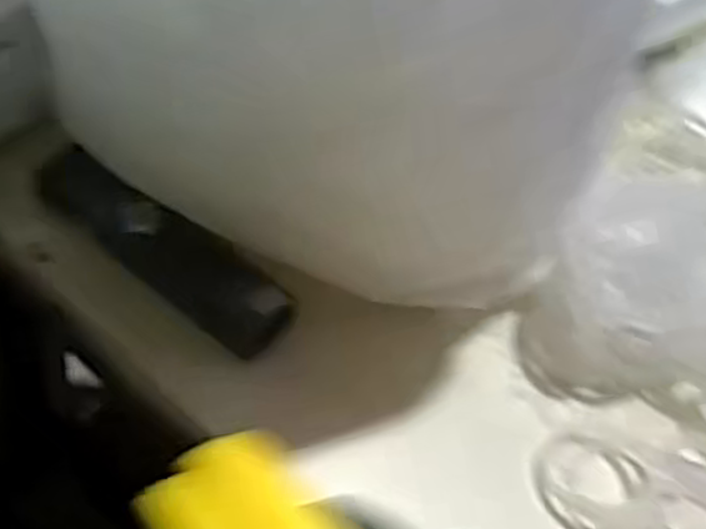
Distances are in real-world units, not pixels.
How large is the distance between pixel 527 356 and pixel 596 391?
4.6cm

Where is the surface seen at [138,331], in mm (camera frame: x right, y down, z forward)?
(-138, 43, 565)

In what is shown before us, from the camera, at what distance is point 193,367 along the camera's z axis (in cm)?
56.1

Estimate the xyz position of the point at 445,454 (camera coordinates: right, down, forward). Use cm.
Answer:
(5.7, 12.7, 62.7)

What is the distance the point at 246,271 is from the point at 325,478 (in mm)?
174

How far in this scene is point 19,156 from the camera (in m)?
0.588

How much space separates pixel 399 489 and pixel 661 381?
0.183 meters

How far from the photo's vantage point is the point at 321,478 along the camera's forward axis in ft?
2.142

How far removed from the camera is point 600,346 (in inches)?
23.37

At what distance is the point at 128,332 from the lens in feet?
1.849

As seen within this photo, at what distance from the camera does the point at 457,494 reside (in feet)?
2.021

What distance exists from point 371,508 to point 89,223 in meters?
0.276

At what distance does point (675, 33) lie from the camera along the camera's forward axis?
31.37 inches

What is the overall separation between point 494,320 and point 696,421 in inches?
5.21

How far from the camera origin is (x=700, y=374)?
62.4 cm

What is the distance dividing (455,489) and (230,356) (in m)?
0.175

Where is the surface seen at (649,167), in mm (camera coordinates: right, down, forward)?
(204, -70, 700)

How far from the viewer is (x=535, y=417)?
597mm
